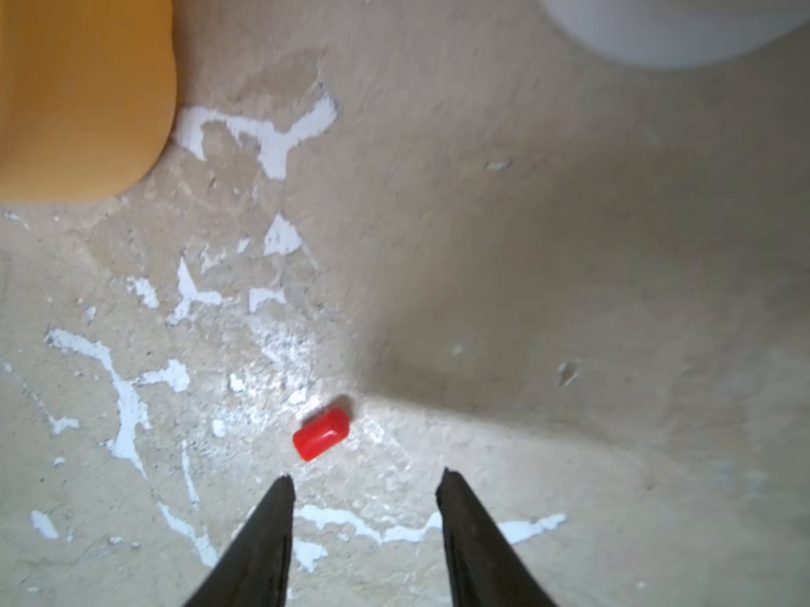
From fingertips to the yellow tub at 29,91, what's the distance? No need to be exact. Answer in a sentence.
The separation between the fingertips and the yellow tub at 29,91 measures 12 cm.
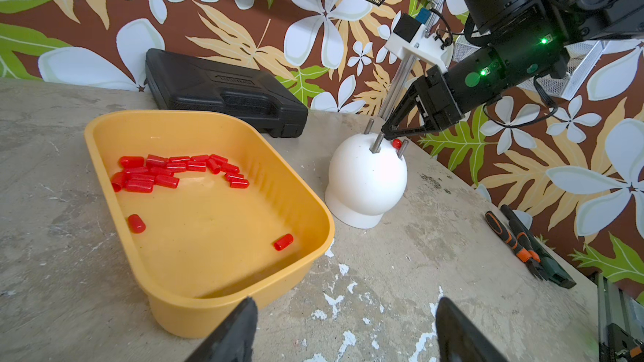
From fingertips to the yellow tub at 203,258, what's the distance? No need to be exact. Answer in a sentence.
The separation between the fingertips and the yellow tub at 203,258 measures 20 cm.
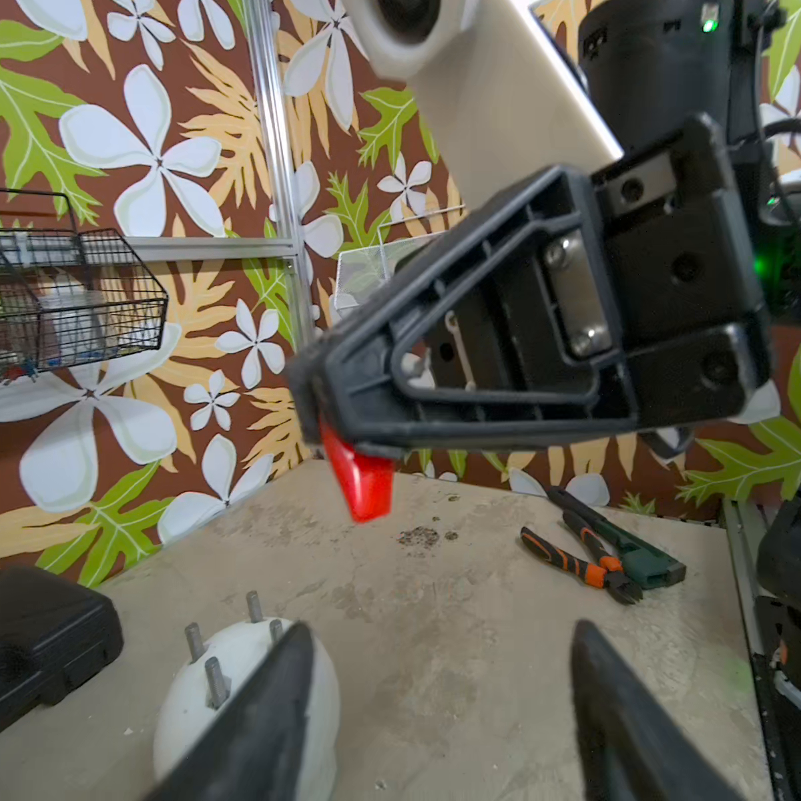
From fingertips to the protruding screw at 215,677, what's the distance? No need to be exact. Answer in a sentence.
The separation between the fingertips and the protruding screw at 215,677 measures 25 cm.
